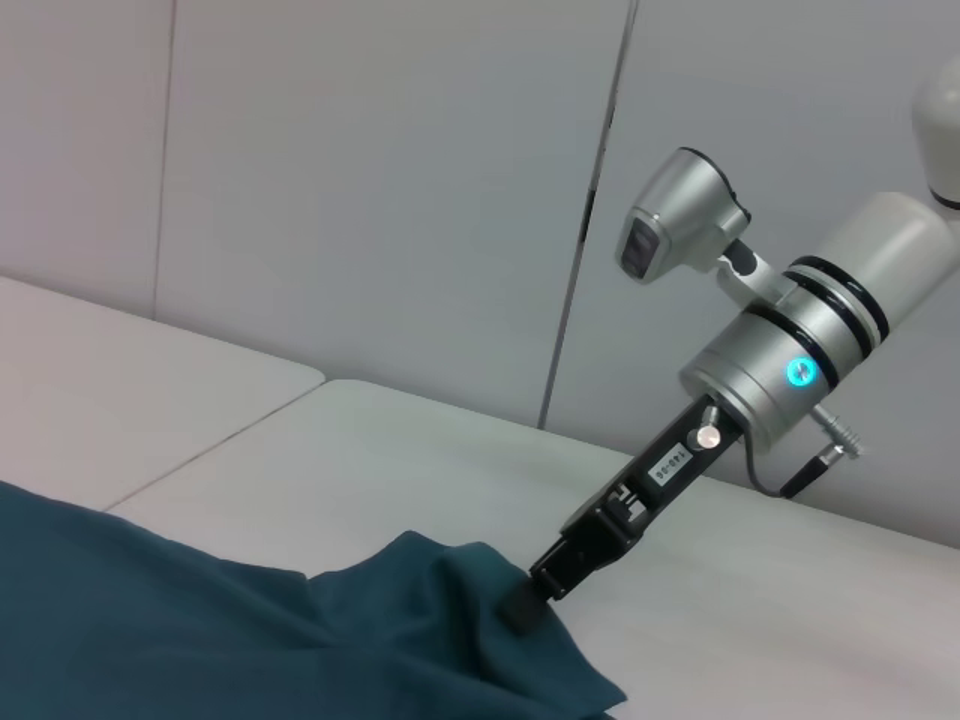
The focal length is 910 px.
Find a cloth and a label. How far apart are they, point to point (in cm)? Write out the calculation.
Cloth: pixel (125, 623), depth: about 43.6 cm
Label: pixel (668, 465), depth: about 43.0 cm
Offset in the image plane: about 26.7 cm
Depth offset = 43.6 - 43.0 = 0.6 cm
Total distance = sqrt(offset in the image plane^2 + depth offset^2) = sqrt(26.7^2 + 0.6^2) = 26.7 cm
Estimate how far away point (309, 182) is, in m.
0.796
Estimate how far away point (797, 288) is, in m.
0.441
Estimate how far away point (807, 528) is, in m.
0.683
